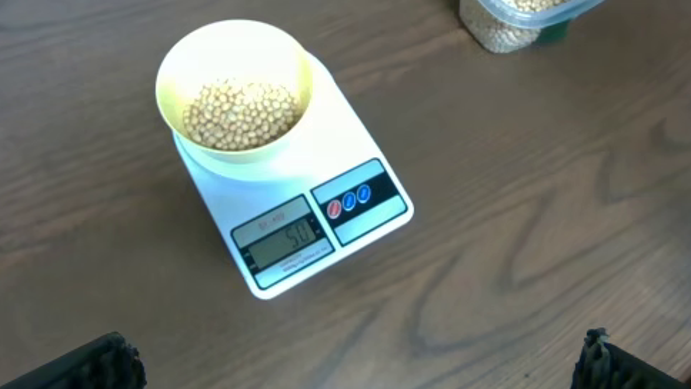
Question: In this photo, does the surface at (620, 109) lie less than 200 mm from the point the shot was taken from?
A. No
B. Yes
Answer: A. No

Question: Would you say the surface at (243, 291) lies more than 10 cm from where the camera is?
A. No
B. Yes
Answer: B. Yes

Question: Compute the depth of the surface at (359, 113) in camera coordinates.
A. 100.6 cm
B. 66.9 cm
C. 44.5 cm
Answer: C. 44.5 cm

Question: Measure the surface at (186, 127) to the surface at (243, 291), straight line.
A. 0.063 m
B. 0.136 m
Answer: B. 0.136 m

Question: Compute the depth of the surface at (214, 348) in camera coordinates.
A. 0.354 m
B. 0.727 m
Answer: A. 0.354 m

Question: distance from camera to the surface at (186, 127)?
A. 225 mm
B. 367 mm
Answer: B. 367 mm

